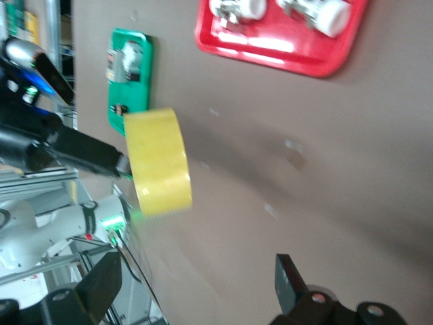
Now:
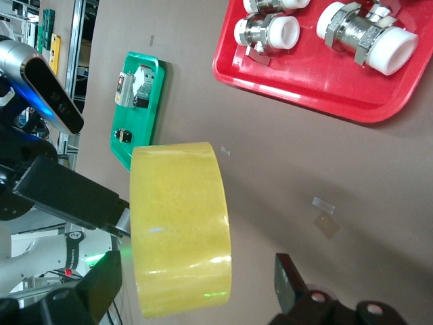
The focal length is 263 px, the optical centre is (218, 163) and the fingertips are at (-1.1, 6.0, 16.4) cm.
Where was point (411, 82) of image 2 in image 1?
[348, 41]
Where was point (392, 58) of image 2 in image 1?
[333, 22]
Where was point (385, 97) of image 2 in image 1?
[331, 54]
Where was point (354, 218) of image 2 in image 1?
[317, 152]
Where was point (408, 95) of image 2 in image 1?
[347, 51]
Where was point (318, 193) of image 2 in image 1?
[289, 136]
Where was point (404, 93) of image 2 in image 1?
[345, 49]
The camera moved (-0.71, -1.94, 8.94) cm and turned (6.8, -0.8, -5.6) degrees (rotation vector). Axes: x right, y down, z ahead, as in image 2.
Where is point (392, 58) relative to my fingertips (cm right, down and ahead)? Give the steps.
Match in image 1: (333, 22)
Lens distortion: small
Without the rotation = (333, 22) rotated by (-6.8, 0.8, 5.6) degrees = (343, 70)
Parallax in x = 343 - 392 = -49 px
Pixels from centre = 343 - 218 = 125 px
Depth = (focal length · move right - pixels from centre · move ahead) / parallax = (263 · (-0.71) - 125 · 8.94) / (-49) = (-186.73 - 1117.5) / (-49) = -1304.23 / (-49) = 26.6 cm
Right of the camera ≈ 17.8 cm
Down from the camera ≈ -10.8 cm
From the fingertips = (right, down, depth) - fingertips = (17.8, -10.8, 26.6) - (-1.1, 6.0, 16.4) = (18.9, -16.8, 10.2) cm
Would closing now pinch that exact spot? no
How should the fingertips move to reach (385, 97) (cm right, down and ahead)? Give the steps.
Match in image 1: (331, 54)
Lens distortion: small
Without the rotation = (331, 54) rotated by (-6.8, 0.8, 5.6) degrees = (339, 100)
Parallax in x = 339 - 385 = -46 px
Pixels from centre = 339 - 218 = 121 px
Depth = (focal length · move right - pixels from centre · move ahead) / parallax = (263 · (-0.71) - 121 · 8.94) / (-46) = (-186.73 - 1081.74) / (-46) = -1268.47 / (-46) = 27.6 cm
Right of the camera ≈ 17.9 cm
Down from the camera ≈ -7.0 cm
From the fingertips = (right, down, depth) - fingertips = (17.9, -7.0, 27.6) - (-1.1, 6.0, 16.4) = (19.0, -13.0, 11.2) cm
Would closing now pinch that exact spot? no
